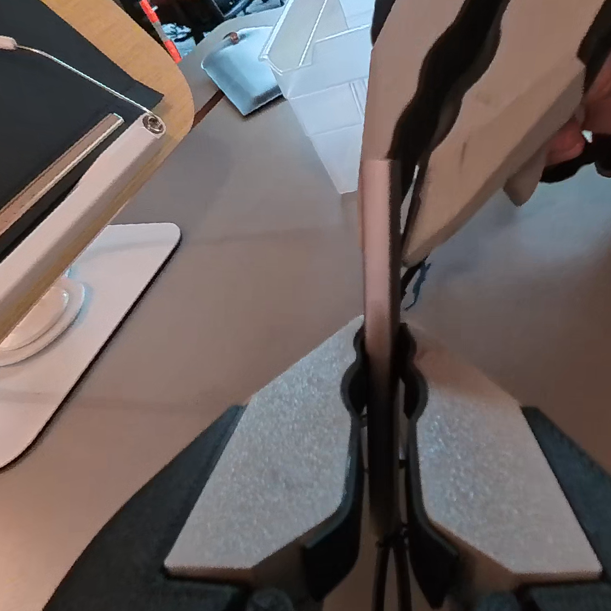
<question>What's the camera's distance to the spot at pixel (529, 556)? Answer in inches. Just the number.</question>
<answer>2.2</answer>
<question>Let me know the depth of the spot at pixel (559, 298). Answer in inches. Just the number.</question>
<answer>8.2</answer>
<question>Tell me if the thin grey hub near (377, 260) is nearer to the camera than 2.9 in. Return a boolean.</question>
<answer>False</answer>
